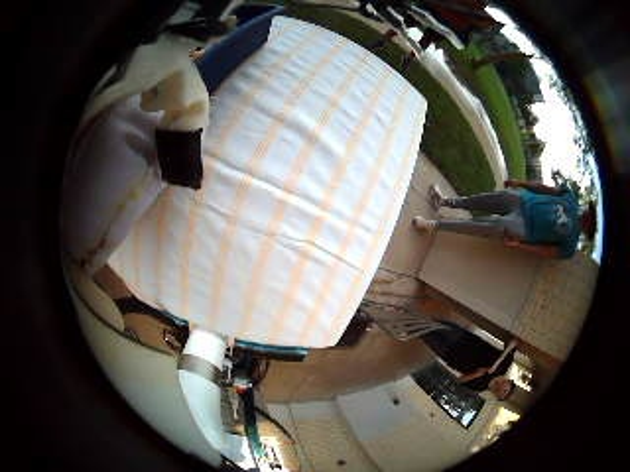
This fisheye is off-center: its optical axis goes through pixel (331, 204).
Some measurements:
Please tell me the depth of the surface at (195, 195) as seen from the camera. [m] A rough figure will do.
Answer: 0.17 m
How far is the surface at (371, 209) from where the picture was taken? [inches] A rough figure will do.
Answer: 11 in
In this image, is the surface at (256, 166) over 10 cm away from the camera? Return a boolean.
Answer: True
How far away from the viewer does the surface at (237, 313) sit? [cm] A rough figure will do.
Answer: 21 cm
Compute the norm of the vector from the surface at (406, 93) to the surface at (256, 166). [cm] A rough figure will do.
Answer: 39 cm
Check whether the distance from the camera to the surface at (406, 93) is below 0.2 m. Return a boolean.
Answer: False
